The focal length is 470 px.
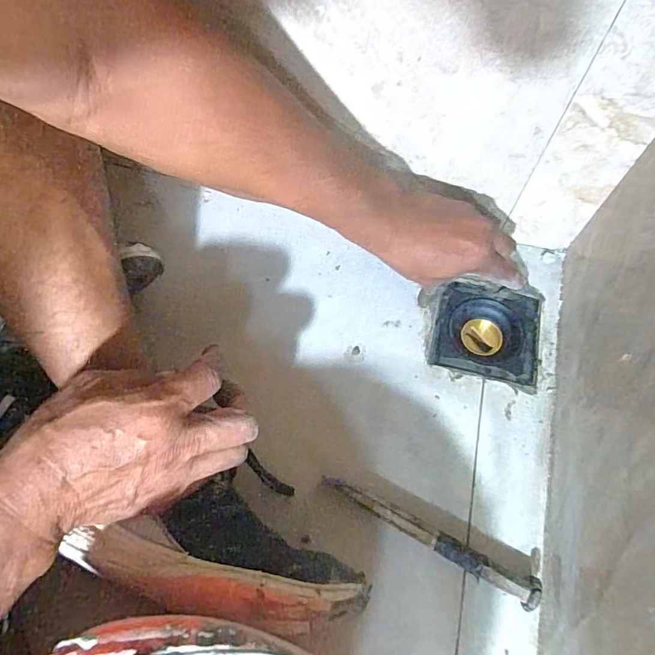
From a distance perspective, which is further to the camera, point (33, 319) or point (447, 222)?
point (447, 222)

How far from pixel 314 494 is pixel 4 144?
0.337 metres

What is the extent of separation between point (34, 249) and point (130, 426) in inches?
5.78

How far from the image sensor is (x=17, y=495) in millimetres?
250

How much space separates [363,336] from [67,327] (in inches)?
10.13

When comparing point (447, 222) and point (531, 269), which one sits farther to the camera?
point (531, 269)

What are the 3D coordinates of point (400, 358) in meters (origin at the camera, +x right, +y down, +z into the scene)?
(0.071, 0.030, 0.454)

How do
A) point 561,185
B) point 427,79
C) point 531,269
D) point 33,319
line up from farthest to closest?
point 531,269, point 561,185, point 427,79, point 33,319

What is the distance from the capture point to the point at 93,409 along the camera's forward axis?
0.890 ft

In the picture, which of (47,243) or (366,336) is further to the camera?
(366,336)

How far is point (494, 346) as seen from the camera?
1.619ft

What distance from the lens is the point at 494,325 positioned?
0.496 meters

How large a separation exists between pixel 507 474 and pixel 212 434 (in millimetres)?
258

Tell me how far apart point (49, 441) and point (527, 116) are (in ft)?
1.345

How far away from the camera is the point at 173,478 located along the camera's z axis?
0.295 m

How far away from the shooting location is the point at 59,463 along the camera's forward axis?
26.0 centimetres

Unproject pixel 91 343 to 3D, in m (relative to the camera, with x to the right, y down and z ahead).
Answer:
(-0.175, 0.012, 0.348)

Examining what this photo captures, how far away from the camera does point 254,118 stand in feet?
0.958

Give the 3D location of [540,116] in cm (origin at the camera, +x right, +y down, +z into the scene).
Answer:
(17.1, -16.9, 37.5)

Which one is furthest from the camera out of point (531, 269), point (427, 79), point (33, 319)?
point (531, 269)

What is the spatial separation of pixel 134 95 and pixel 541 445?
1.345 ft

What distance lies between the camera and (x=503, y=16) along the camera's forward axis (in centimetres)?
31.6

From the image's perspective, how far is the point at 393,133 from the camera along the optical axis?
42.2 cm
